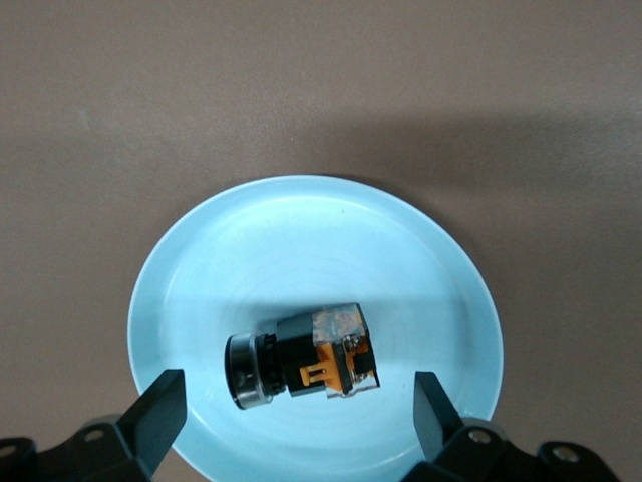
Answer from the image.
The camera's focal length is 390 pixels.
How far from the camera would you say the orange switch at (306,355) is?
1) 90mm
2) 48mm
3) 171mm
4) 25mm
3)
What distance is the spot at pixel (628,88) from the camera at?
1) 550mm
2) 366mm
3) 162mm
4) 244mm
3)
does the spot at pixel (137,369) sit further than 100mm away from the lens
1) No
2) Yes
2)
